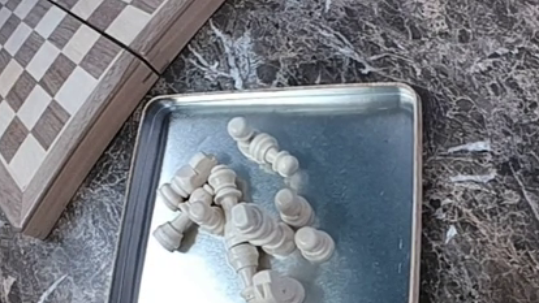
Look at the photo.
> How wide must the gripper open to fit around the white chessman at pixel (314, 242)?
1.6 centimeters
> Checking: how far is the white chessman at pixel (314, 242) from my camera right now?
21.2 centimeters
